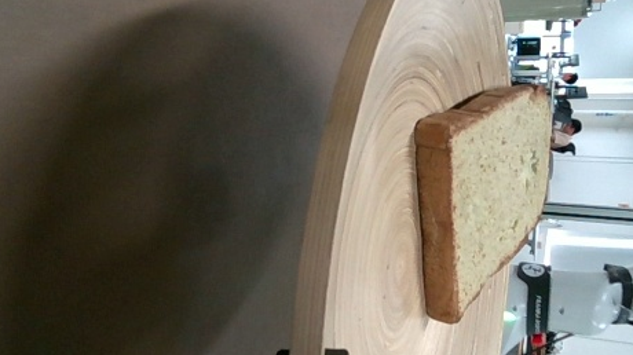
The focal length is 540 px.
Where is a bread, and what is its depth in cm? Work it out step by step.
Location: (486, 194)
Edge pixels: (479, 92), (491, 277)
Apparent span = √((491 - 479)² + (277 - 92)²) = 185 px
Actual span ≈ 10.6 cm
Depth = focal length × actual span / apparent span = 540 × 10.6 / 185 = 30.9 cm
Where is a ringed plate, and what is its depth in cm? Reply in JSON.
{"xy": [377, 201], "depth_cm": 21.2}
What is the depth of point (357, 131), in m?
0.128
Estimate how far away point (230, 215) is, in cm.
25.8
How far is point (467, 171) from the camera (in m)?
0.261
